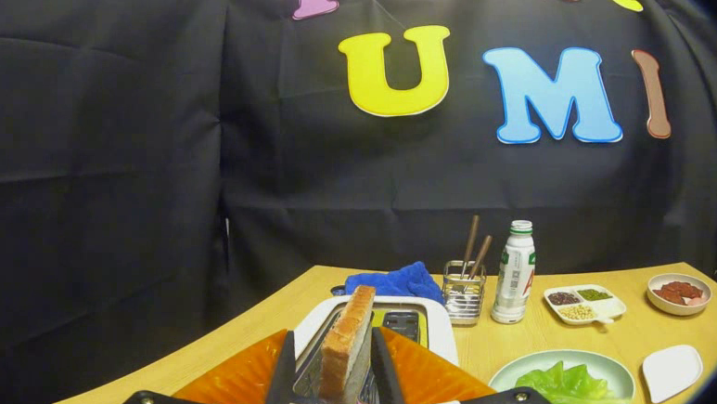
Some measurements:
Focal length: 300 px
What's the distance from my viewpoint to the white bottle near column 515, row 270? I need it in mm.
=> I'd estimate 428 mm.
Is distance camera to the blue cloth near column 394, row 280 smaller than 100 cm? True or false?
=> true
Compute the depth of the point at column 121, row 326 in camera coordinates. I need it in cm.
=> Depth: 53 cm.
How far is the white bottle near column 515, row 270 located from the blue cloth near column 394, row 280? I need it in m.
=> roughly 0.21 m
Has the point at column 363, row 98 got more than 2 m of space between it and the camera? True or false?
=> false
